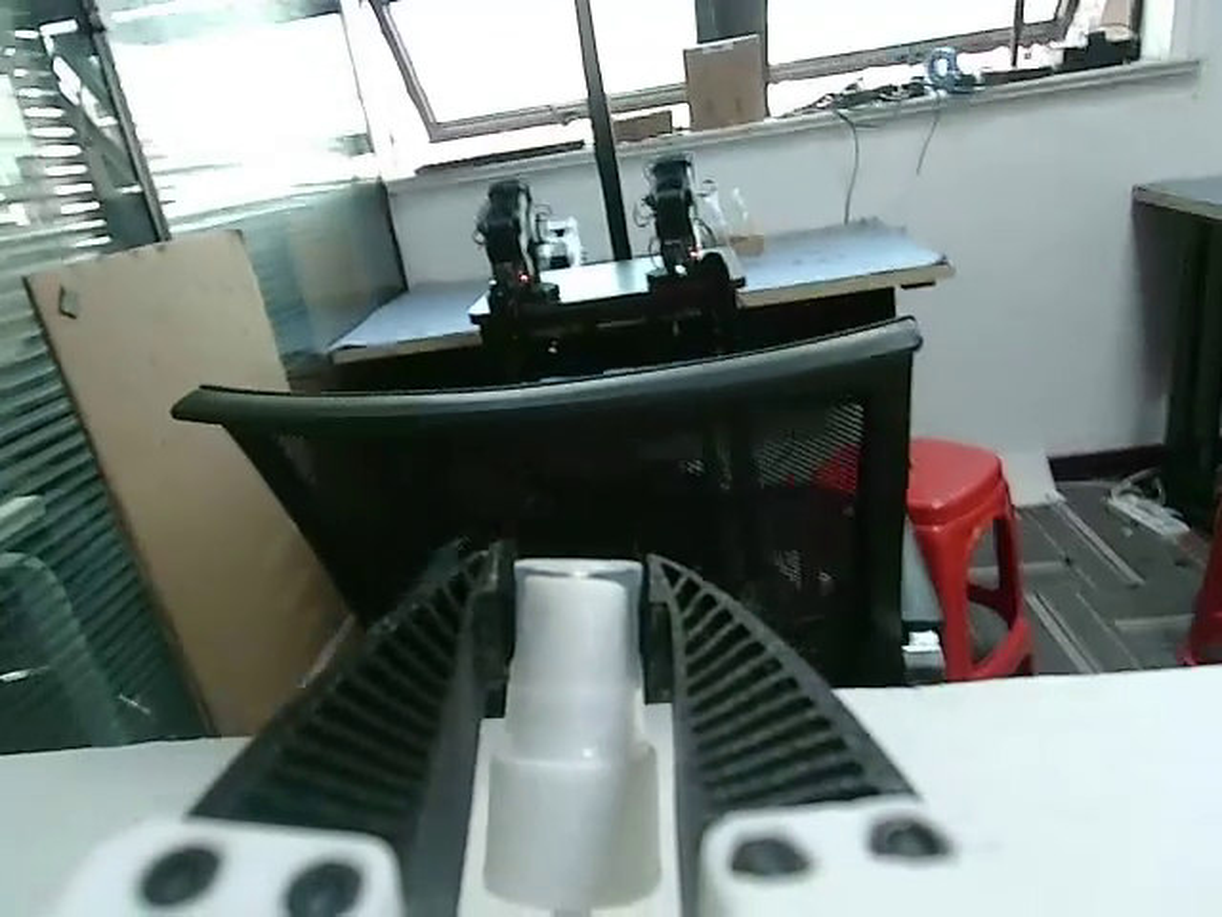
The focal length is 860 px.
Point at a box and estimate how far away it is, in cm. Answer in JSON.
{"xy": [728, 94], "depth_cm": 205.4}
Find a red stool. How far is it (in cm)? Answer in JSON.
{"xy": [957, 482], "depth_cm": 147.1}
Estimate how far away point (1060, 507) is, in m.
2.202
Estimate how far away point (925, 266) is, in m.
1.595
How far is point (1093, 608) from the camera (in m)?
1.782
